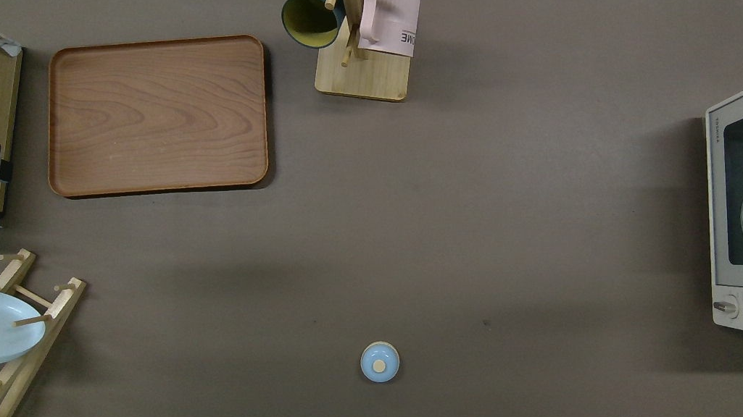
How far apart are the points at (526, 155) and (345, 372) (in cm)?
48.4
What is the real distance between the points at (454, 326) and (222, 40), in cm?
64.2
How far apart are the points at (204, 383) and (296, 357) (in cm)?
15.4
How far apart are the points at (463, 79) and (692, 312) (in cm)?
55.8
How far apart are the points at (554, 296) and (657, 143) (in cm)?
32.3
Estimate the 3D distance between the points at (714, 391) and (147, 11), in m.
1.176
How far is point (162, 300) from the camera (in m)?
0.835
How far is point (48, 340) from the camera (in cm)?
81.0
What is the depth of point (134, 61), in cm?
87.4
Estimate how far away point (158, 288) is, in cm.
83.6
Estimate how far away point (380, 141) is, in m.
0.869
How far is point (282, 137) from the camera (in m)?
0.865
